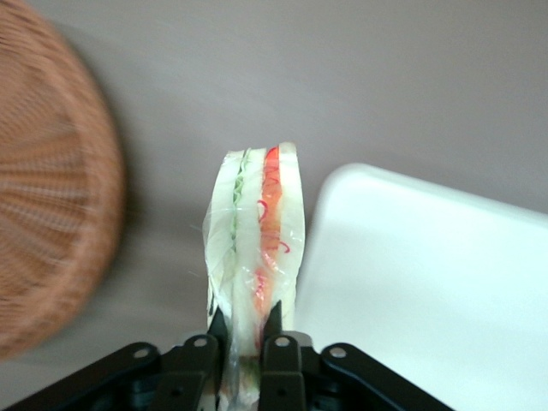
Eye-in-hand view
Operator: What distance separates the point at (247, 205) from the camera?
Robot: 16.1 centimeters
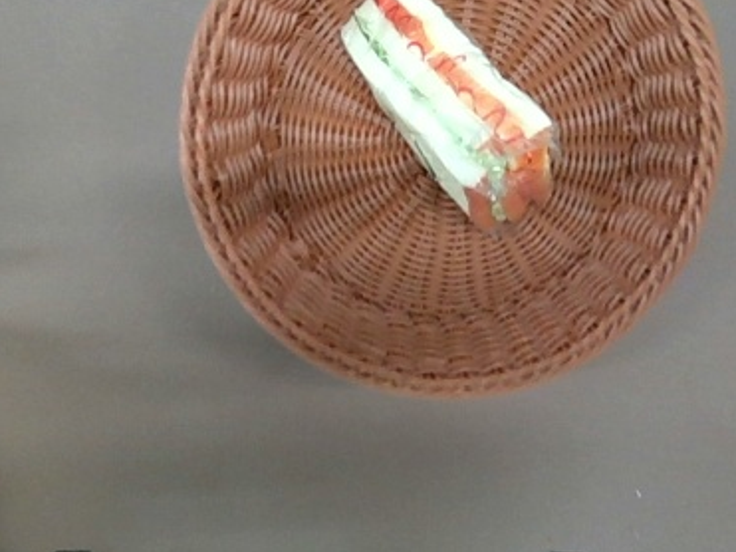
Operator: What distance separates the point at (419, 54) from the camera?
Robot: 38.5 centimeters
